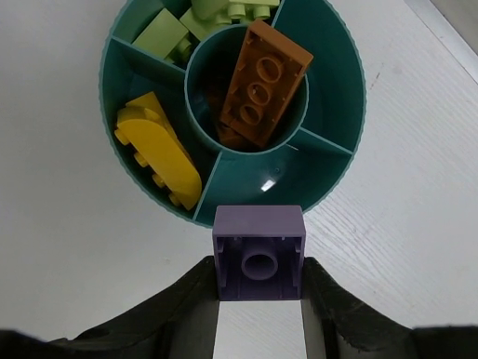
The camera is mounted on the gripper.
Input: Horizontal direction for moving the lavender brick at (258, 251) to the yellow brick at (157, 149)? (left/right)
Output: left
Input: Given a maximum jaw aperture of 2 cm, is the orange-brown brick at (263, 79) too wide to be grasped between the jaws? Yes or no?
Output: yes
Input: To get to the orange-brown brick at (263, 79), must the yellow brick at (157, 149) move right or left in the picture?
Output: right
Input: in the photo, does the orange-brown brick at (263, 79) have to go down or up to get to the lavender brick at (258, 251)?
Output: down
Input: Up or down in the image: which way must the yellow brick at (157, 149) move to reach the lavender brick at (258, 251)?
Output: down
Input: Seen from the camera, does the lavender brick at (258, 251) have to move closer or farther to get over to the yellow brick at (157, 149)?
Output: farther
